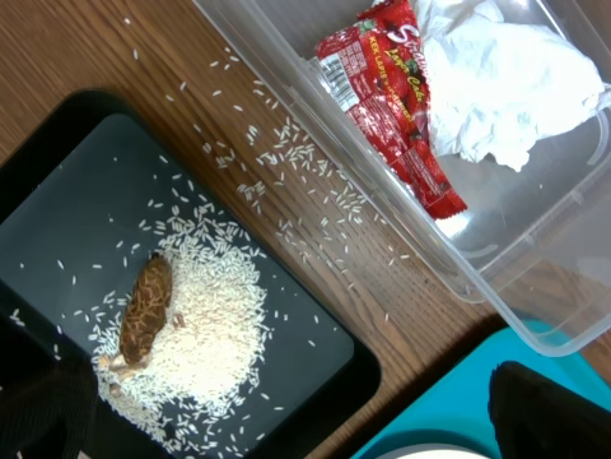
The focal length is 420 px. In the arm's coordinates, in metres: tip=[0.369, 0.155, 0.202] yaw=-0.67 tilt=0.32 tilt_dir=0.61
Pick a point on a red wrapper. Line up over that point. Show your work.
Red wrapper: pixel (372, 58)
Spot straight below the gripper: (268, 235)
Error right in the picture ≈ 0.061 m
Error up in the picture ≈ 0.113 m
Picture right, in the arm's axes = (cos(yaw), sin(yaw)) = (cos(-0.67), sin(-0.67)) = (0.784, -0.621)
Picture up, in the arm's axes = (-sin(yaw), cos(yaw)) = (0.621, 0.784)
Move = error right × picture right + error up × picture up = 0.061 × (0.784, -0.621) + 0.113 × (0.621, 0.784) = (0.118, 0.051) m
Target = tip + move = (0.369, 0.155) + (0.118, 0.051) = (0.487, 0.206) m
Distance to move = √(0.118² + 0.051²) = 0.129 m
Lined up before moving (within 0.02 m)? 0.129 ≥ 0.02, so no
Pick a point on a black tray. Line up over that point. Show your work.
Black tray: pixel (9, 230)
Spot straight below the gripper: (268, 235)
Error right in the picture ≈ -0.178 m
Error up in the picture ≈ 0.006 m
Picture right, in the arm's axes = (cos(yaw), sin(yaw)) = (cos(-0.67), sin(-0.67)) = (0.784, -0.621)
Picture up, in the arm's axes = (-sin(yaw), cos(yaw)) = (0.621, 0.784)
Move = error right × picture right + error up × picture up = -0.178 × (0.784, -0.621) + 0.006 × (0.621, 0.784) = (-0.136, 0.115) m
Target = tip + move = (0.369, 0.155) + (-0.136, 0.115) = (0.233, 0.270) m
Distance to move = √((-0.136)² + 0.115²) = 0.178 m
Lined up before moving (within 0.02 m)? 0.178 ≥ 0.02, so no
